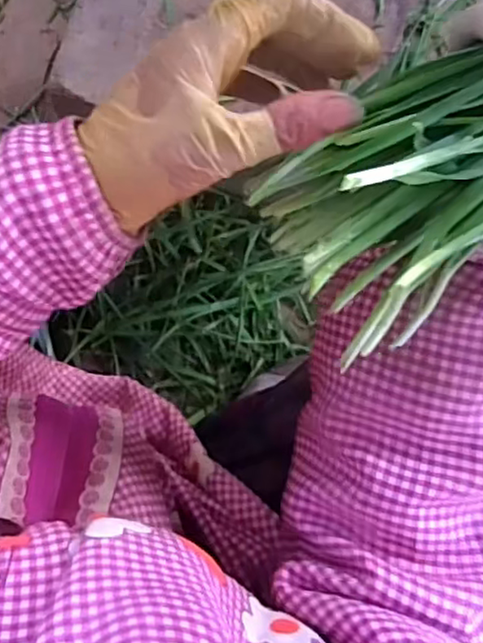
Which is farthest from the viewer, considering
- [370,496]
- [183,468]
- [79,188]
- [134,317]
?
[134,317]

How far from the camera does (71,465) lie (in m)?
0.40

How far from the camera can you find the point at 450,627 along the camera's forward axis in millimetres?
339

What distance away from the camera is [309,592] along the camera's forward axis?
346 mm

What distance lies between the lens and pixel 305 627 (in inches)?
13.20

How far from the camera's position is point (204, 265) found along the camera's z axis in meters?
0.74

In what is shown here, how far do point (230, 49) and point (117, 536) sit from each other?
21.0cm

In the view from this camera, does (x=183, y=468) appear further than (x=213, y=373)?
No

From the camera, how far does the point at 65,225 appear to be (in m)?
0.24

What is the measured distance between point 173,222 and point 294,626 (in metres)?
0.48

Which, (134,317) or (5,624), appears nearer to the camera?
(5,624)

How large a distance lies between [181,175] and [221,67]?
1.82 inches

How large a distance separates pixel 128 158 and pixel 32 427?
0.22 meters

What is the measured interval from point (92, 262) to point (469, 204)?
0.15 meters

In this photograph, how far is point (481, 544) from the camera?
0.36m

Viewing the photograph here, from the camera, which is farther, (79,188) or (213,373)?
(213,373)

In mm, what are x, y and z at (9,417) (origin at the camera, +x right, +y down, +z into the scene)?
(-141, 57, 390)

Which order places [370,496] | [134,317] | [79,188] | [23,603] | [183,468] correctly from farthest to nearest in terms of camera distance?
[134,317]
[183,468]
[370,496]
[23,603]
[79,188]

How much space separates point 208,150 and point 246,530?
281 millimetres

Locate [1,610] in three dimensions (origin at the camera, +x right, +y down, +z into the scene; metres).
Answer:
(-0.094, 0.111, 0.258)

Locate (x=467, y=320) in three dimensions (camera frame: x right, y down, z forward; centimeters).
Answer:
(10.6, -0.2, 31.9)

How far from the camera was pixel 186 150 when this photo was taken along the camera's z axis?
0.777 feet

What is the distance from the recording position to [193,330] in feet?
2.44
